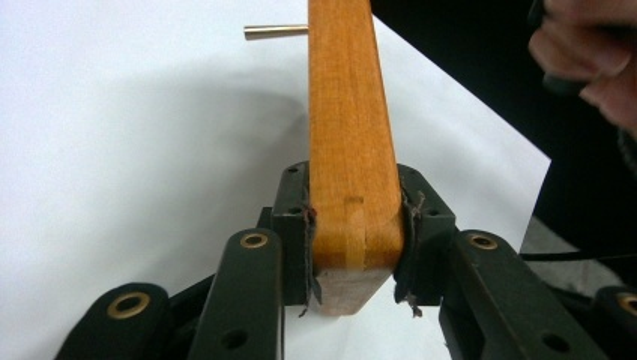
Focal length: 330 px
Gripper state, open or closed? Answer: Partly open, closed around an object
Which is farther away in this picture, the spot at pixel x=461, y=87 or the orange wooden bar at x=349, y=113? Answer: That would be the spot at pixel x=461, y=87.
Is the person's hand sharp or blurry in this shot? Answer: The hand at the upper right looks soft and blurry.
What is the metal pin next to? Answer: It's right beside the wooden piece, sticking out from its left side.
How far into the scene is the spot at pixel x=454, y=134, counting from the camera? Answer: Around 328 millimetres.
